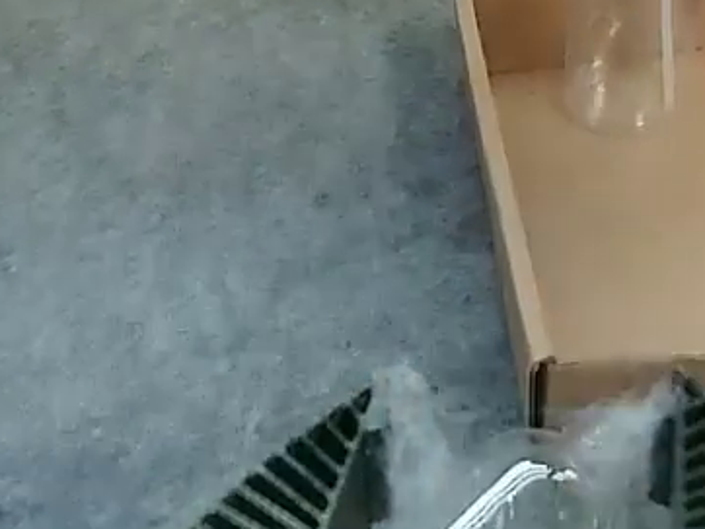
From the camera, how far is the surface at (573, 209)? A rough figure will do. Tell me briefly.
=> 28 cm, roughly.
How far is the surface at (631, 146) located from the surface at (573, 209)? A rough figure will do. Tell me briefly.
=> 3 cm or so.
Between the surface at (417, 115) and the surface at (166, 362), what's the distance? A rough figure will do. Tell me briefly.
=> roughly 12 cm
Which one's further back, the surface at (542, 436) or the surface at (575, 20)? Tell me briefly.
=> The surface at (575, 20).
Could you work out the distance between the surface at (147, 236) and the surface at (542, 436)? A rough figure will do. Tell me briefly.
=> Approximately 14 cm.
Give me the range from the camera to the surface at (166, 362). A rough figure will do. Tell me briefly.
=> Its depth is about 26 cm.
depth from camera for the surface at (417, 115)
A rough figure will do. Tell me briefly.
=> 31 cm from the camera.
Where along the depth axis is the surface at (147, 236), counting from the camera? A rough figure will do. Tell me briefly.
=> Looks like 29 cm.
